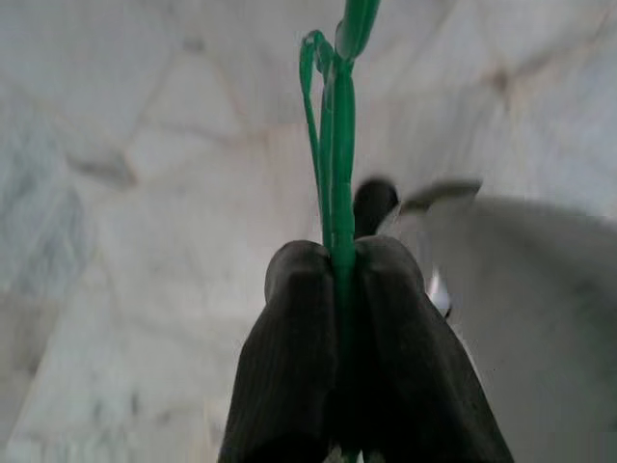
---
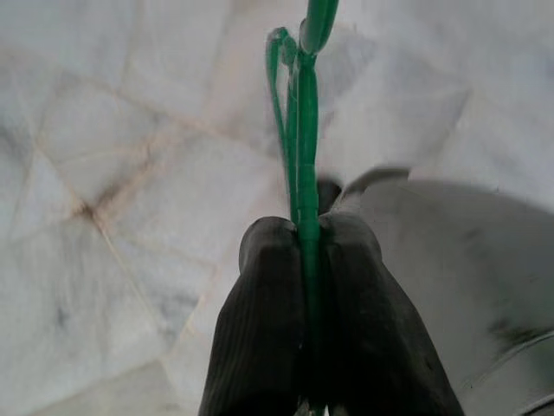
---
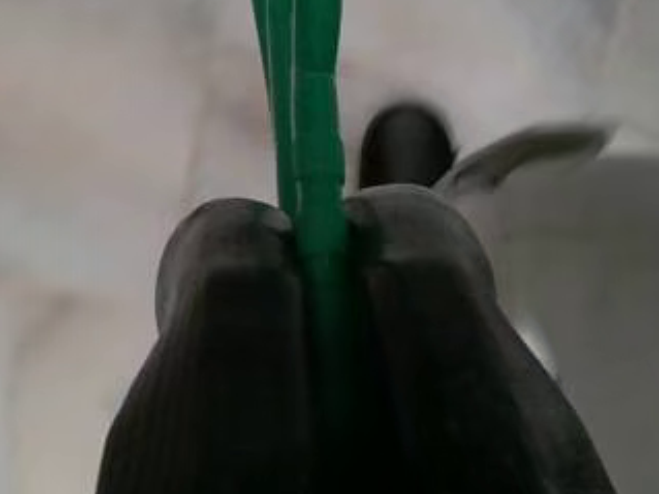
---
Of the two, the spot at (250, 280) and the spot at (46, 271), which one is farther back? the spot at (46, 271)
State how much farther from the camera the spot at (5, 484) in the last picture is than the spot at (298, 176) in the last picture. 57.1 cm
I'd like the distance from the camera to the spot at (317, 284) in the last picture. 7.8 cm
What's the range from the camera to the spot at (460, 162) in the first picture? 57.9 cm
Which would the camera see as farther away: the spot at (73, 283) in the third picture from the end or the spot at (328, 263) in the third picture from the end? the spot at (73, 283) in the third picture from the end
